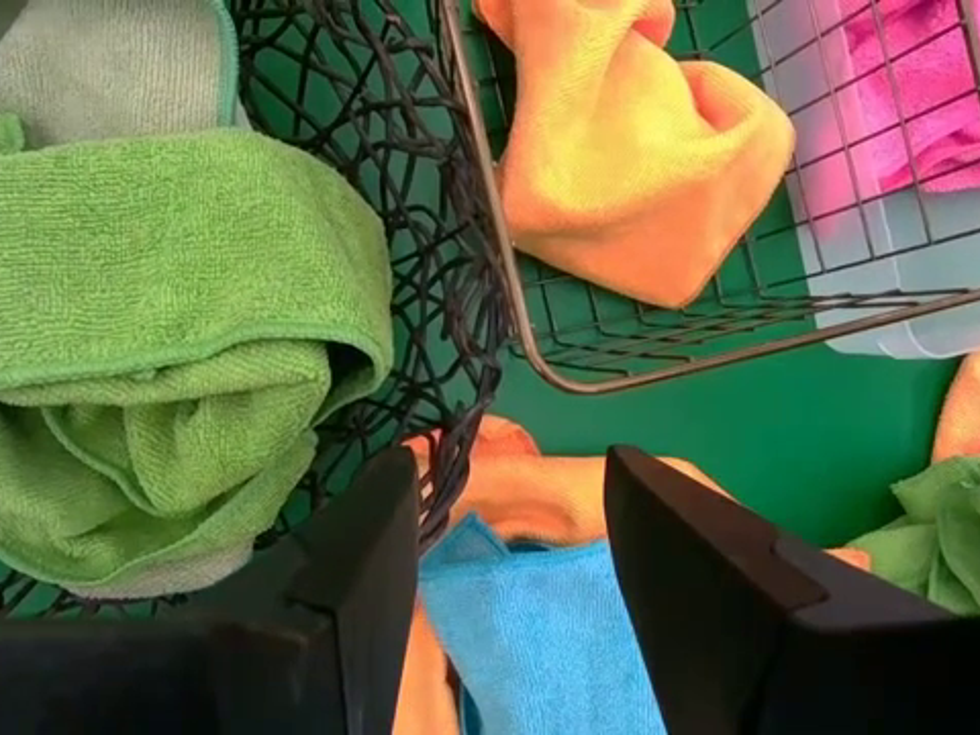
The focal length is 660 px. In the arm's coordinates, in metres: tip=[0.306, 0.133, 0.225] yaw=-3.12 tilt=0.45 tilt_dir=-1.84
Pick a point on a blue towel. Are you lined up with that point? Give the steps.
Blue towel: pixel (525, 605)
Where the gripper would land: (415, 431)
Gap right in the picture ~ 0.044 m
Gap up in the picture ~ -0.073 m
Picture right, in the arm's axes = (cos(yaw), sin(yaw)) = (cos(-3.12), sin(-3.12)) = (-1.000, -0.022)
Picture up, in the arm's axes = (-sin(yaw), cos(yaw)) = (0.022, -1.000)
Move = gap right * picture right + gap up * picture up = 0.044 * (-1.000, -0.022) + (-0.073) * (0.022, -1.000) = (-0.046, 0.072) m
Goal = tip + move = (0.306, 0.133) + (-0.046, 0.072) = (0.260, 0.205) m
Length of the move = sqrt((-0.046)**2 + 0.072**2) = 0.085 m
Lined up (within 0.02 m)? 0.085 >= 0.02, so no
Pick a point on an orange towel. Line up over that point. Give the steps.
Orange towel: pixel (652, 141)
Where the gripper would land: (415, 431)
Gap right in the picture ~ 0.100 m
Gap up in the picture ~ 0.130 m
Picture right, in the arm's axes = (cos(yaw), sin(yaw)) = (cos(-3.12), sin(-3.12)) = (-1.000, -0.022)
Picture up, in the arm's axes = (-sin(yaw), cos(yaw)) = (0.022, -1.000)
Move = gap right * picture right + gap up * picture up = 0.100 * (-1.000, -0.022) + 0.130 * (0.022, -1.000) = (-0.097, -0.132) m
Goal = tip + move = (0.306, 0.133) + (-0.097, -0.132) = (0.209, 0.001) m
Length of the move = sqrt((-0.097)**2 + (-0.132)**2) = 0.164 m
Lined up to begin with (within 0.02 m)? 0.164 >= 0.02, so no
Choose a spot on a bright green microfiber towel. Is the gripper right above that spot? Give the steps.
Bright green microfiber towel: pixel (99, 317)
Where the gripper would land: (415, 431)
Gap right in the picture ~ -0.104 m
Gap up in the picture ~ 0.038 m
Picture right, in the arm's axes = (cos(yaw), sin(yaw)) = (cos(-3.12), sin(-3.12)) = (-1.000, -0.022)
Picture up, in the arm's axes = (-sin(yaw), cos(yaw)) = (0.022, -1.000)
Move = gap right * picture right + gap up * picture up = -0.104 * (-1.000, -0.022) + 0.038 * (0.022, -1.000) = (0.105, -0.036) m
Goal = tip + move = (0.306, 0.133) + (0.105, -0.036) = (0.411, 0.097) m
Length of the move = sqrt(0.105**2 + (-0.036)**2) = 0.111 m
Lined up (within 0.02 m)? 0.111 >= 0.02, so no
